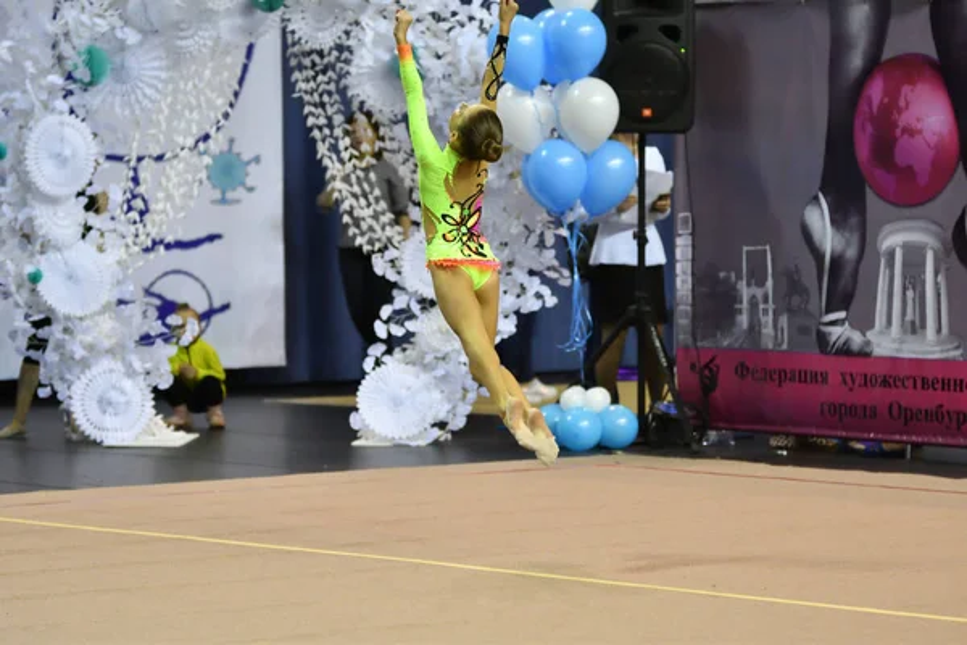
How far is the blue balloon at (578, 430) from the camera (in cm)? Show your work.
Edges: (555, 430), (601, 430)
Actual size ≈ 23.0 cm
Apparent size = 601 − 555 = 46 px
Focal length ≈ 3320 px
Depth = focal length × actual size / apparent size = 3320 × 23.0 / 46 = 1660.0 cm
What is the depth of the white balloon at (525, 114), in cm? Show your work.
Edges: (524, 90), (524, 154)
Actual size ≈ 31.0 cm
Apparent size = 154 − 90 = 64 px
Depth = focal length × actual size / apparent size = 3320 × 31.0 / 64 = 1608.1 cm
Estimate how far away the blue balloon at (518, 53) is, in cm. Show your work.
Edges: (519, 14), (519, 89)
Actual size ≈ 35.6 cm
Apparent size = 89 − 14 = 75 px
Depth = focal length × actual size / apparent size = 3320 × 35.6 / 75 = 1575.9 cm
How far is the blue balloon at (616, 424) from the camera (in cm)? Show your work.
Edges: (617, 404), (617, 449)
Actual size ≈ 22.9 cm
Apparent size = 449 − 404 = 45 px
Depth = focal length × actual size / apparent size = 3320 × 22.9 / 45 = 1689.5 cm
